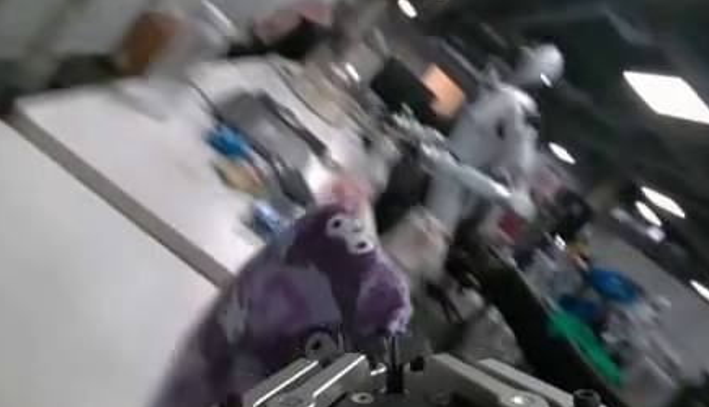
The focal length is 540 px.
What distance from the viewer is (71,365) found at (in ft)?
1.300

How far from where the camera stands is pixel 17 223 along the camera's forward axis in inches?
18.61

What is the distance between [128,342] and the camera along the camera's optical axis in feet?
1.492

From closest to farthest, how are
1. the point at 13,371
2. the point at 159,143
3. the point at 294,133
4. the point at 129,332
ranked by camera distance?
1. the point at 13,371
2. the point at 129,332
3. the point at 159,143
4. the point at 294,133

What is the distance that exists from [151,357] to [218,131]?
0.650m

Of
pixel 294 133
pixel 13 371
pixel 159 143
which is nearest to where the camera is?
pixel 13 371

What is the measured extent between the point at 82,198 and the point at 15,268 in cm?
15.2

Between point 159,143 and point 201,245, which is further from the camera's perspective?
point 159,143

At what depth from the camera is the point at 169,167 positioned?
2.607 ft

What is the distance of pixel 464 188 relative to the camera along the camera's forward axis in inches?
86.05

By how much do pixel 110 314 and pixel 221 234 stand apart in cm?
27.4

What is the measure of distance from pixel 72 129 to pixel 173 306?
29.7 cm

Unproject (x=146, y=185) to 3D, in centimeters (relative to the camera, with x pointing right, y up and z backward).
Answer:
(-26.9, 2.3, -69.6)

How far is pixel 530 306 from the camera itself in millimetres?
2661

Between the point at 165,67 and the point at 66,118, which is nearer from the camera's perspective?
the point at 66,118

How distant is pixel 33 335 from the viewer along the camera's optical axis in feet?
1.289

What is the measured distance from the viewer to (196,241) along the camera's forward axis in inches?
26.50

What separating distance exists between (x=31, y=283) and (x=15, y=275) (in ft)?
0.044

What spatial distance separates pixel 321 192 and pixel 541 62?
139.9 centimetres

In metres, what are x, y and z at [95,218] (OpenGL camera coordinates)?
(-0.270, -0.016, -0.561)

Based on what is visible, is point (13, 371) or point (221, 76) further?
point (221, 76)

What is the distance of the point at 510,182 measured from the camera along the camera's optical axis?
2.150 m

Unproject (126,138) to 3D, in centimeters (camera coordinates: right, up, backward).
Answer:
(-32.5, 9.3, -76.8)
